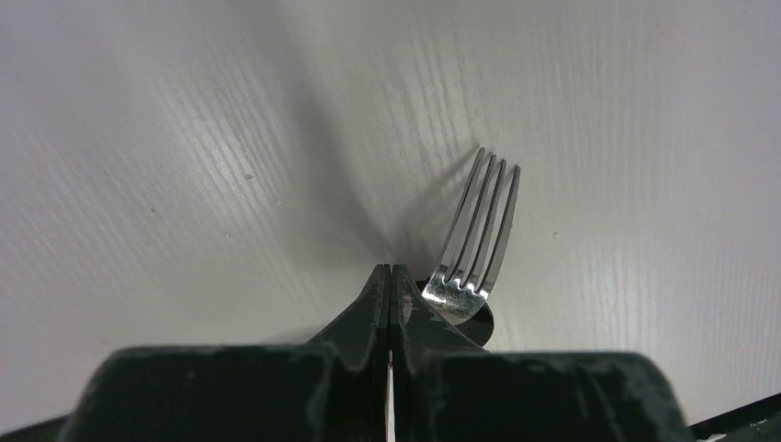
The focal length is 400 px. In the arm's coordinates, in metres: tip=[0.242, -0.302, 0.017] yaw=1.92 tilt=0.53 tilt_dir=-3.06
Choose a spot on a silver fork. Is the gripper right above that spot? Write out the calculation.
Silver fork: pixel (453, 298)
Spot straight below the gripper: (388, 262)
Gap right in the image: about 0.020 m
Gap up in the image: about -0.004 m
Image right, in the arm's axes = (cos(yaw), sin(yaw)) = (cos(1.92), sin(1.92)) = (-0.342, 0.940)
Image up, in the arm's axes = (-sin(yaw), cos(yaw)) = (-0.940, -0.342)
Move = gap right * image right + gap up * image up = 0.020 * (-0.342, 0.940) + (-0.004) * (-0.940, -0.342) = (-0.003, 0.020) m
New position = tip + move = (0.242, -0.302) + (-0.003, 0.020) = (0.239, -0.282) m
Distance to move = sqrt((-0.003)^2 + 0.020^2) = 0.02022 m
Lined up (within 0.02 m)? 0.02022 >= 0.02, so no
